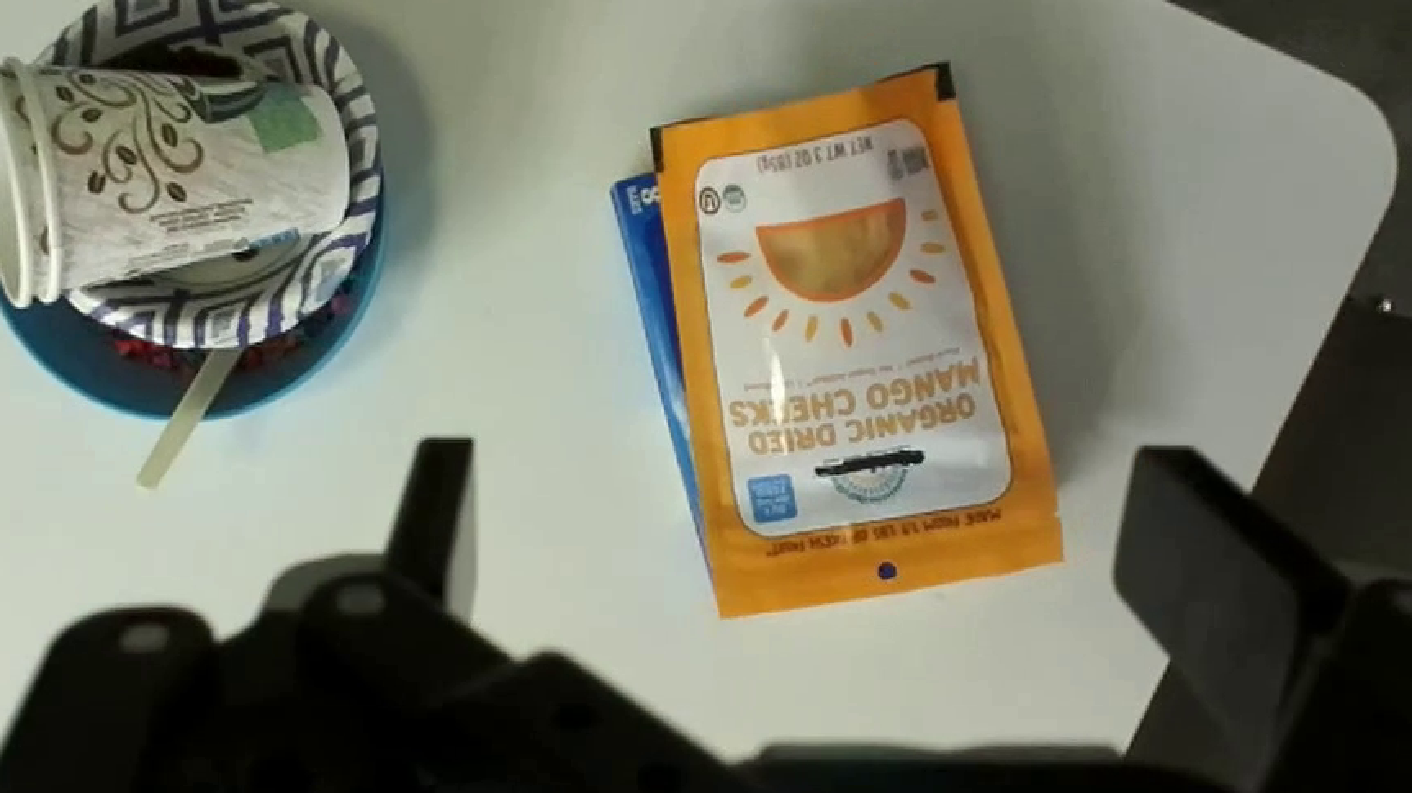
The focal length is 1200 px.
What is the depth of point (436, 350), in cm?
56.9
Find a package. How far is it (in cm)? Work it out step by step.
Position in the image: (854, 339)
Edges: (790, 101), (894, 592)
Apparent span = √((894 - 790)² + (592 - 101)²) = 502 px
True span ≈ 21.0 cm
Depth = focal length × true span / apparent span = 1200 × 21.0 / 502 = 50.2 cm
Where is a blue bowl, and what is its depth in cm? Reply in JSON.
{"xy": [85, 360], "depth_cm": 50.4}
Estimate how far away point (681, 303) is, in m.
0.505
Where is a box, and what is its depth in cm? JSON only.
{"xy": [652, 280], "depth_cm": 52.4}
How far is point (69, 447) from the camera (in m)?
0.576
